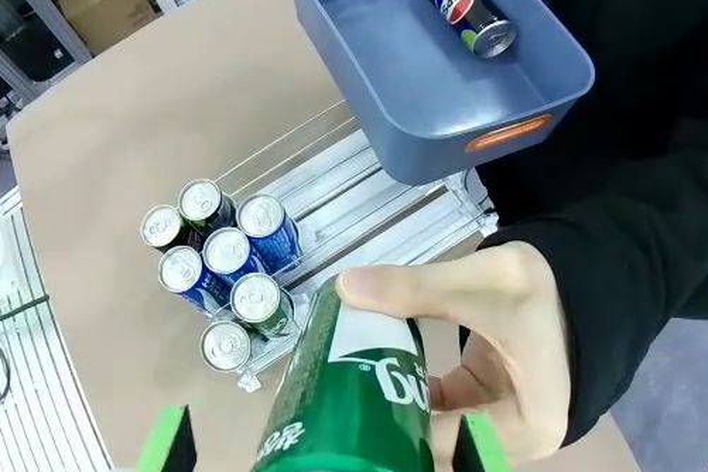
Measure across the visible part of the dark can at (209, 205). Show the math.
True size ≈ 5.0 cm
Edge pixels: (191, 223), (222, 193)
Size in pixels = √((222 - 191)² + (223 - 193)²) = 43 px
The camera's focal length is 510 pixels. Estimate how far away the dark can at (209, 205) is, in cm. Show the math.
Distance from the camera = focal length · true size / size in pixels = 510 · 5.0 / 43 = 59.3 cm
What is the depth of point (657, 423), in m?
1.320
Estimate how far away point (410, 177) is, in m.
0.420
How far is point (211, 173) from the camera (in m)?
0.719
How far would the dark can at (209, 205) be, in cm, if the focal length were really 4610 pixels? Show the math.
Distance from the camera = focal length · true size / size in pixels = 4610 · 5.0 / 43 = 536.0 cm
